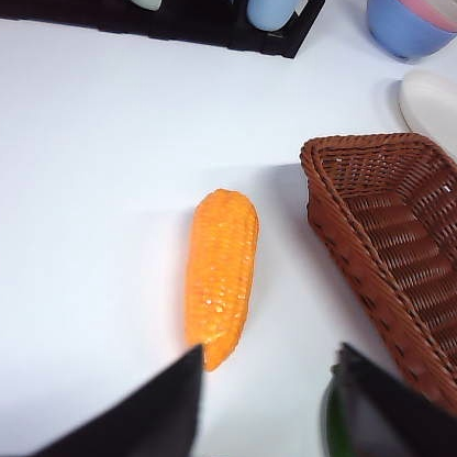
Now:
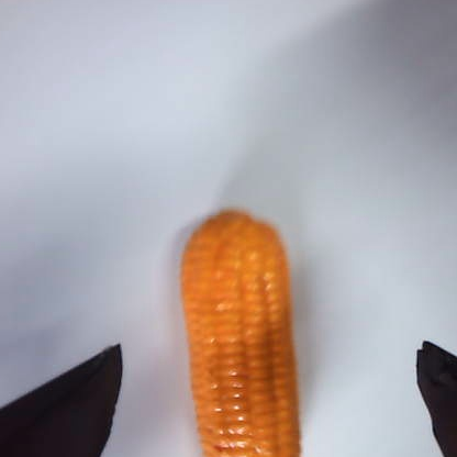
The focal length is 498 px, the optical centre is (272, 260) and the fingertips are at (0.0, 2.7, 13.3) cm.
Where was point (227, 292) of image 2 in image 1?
[227, 219]
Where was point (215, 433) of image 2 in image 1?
[202, 287]
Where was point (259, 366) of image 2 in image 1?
[236, 258]
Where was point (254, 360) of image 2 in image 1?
[234, 254]
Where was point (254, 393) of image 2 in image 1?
[230, 270]
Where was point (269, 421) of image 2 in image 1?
[236, 287]
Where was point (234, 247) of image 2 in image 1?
[234, 200]
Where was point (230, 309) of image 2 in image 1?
[226, 226]
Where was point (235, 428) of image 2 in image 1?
[216, 285]
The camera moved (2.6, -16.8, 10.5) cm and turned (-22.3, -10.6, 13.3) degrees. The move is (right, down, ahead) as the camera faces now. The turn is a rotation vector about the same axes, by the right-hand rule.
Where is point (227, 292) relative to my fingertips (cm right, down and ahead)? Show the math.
Match in image 1: (227, 219)
Lens distortion: small
Without the rotation = (227, 219) rotated by (22.3, 10.6, -13.3) degrees = (286, 10)
Parallax in y = 10 - 292 = -282 px
Pixels from centre = 10 - 260 = -250 px
Depth = (focal length · move down - pixels from centre · move ahead) / parallax = (498 · (-16.8) - (-250) · 10.5) / (-282) = (-8366.4 - (-2625)) / (-282) = -5741.4 / (-282) = 20.4 cm
Right of the camera = (x - centre x) · depth / focal length = (227 - 272) · 20.4 / 498 = -1.8 cm
Down from the camera = (y - centre y) · depth / focal length = (292 - 260) · 20.4 / 498 = 1.3 cm
Offset = (right, down, depth) - fingertips = (-1.8, 1.3, 20.4) - (0.0, 2.7, 13.3) = (-1.8, -1.4, 7.1) cm
Would the fingertips close on that exact spot? no
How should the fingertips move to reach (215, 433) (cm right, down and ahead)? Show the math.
Match in image 1: (202, 287)
Lens distortion: small
Without the rotation = (202, 287) rotated by (22.3, 10.6, -13.3) degrees = (279, 94)
Parallax in y = 94 - 433 = -339 px
Pixels from centre = 94 - 260 = -166 px
Depth = (focal length · move down - pixels from centre · move ahead) / parallax = (498 · (-16.8) - (-166) · 10.5) / (-339) = (-8366.4 - (-1743)) / (-339) = -6623.4 / (-339) = 19.5 cm
Right of the camera = (x - centre x) · depth / focal length = (215 - 272) · 19.5 / 498 = -2.2 cm
Down from the camera = (y - centre y) · depth / focal length = (433 - 260) · 19.5 / 498 = 6.8 cm
Offset = (right, down, depth) - fingertips = (-2.2, 6.8, 19.5) - (0.0, 2.7, 13.3) = (-2.2, 4.1, 6.2) cm
Would the fingertips close on that exact spot? no
